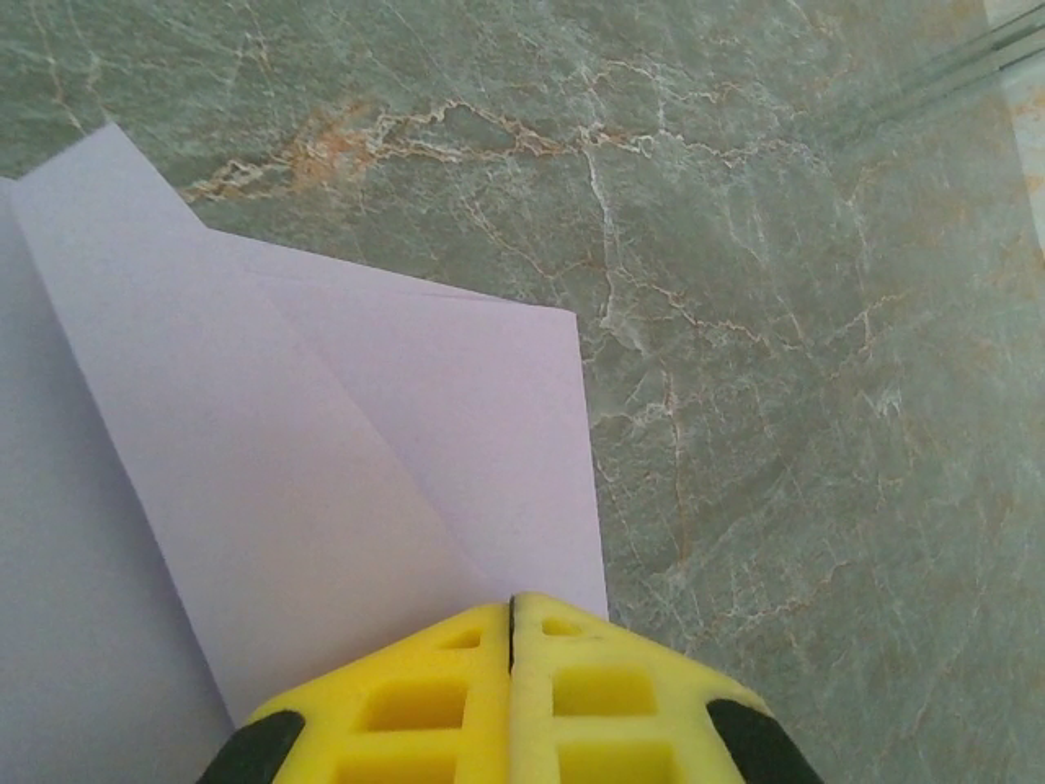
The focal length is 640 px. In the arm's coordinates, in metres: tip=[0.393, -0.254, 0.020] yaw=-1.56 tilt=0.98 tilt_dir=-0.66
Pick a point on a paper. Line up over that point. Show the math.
Paper: at (350, 441)
Spot straight below the gripper: (485, 627)
Gap right in the picture: about -0.025 m
Gap up in the picture: about 0.026 m
Picture right, in the arm's axes = (cos(yaw), sin(yaw)) = (cos(-1.56), sin(-1.56)) = (0.011, -1.000)
Picture up, in the arm's axes = (-sin(yaw), cos(yaw)) = (1.000, 0.011)
Move = gap right * picture right + gap up * picture up = -0.025 * (0.011, -1.000) + 0.026 * (1.000, 0.011) = (0.026, 0.025) m
New position = tip + move = (0.393, -0.254) + (0.026, 0.025) = (0.419, -0.229) m
Length of the move = sqrt(0.026^2 + 0.025^2) = 0.036 m
Already lined up (within 0.02 m)? 0.036 >= 0.02, so no
